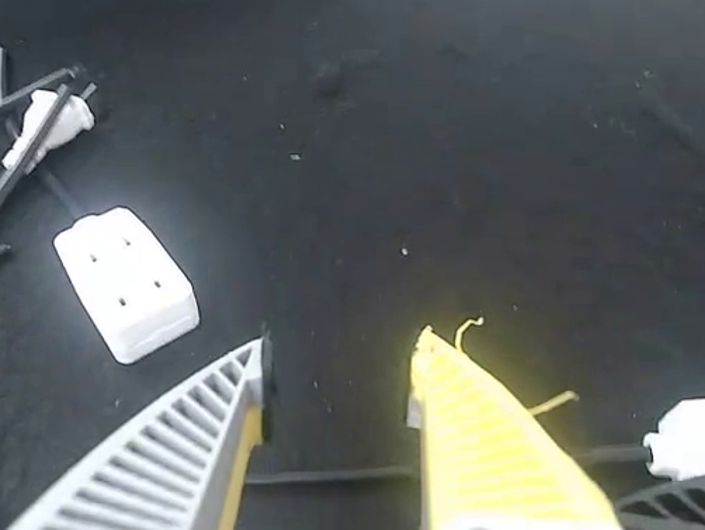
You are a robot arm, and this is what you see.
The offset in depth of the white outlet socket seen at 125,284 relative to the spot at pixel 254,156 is -0.071 m.
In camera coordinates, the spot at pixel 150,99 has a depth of 0.287 m.
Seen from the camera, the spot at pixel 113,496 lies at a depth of 0.084 m.
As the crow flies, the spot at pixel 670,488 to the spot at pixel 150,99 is 0.253 m.
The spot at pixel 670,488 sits 0.118 m from the camera.
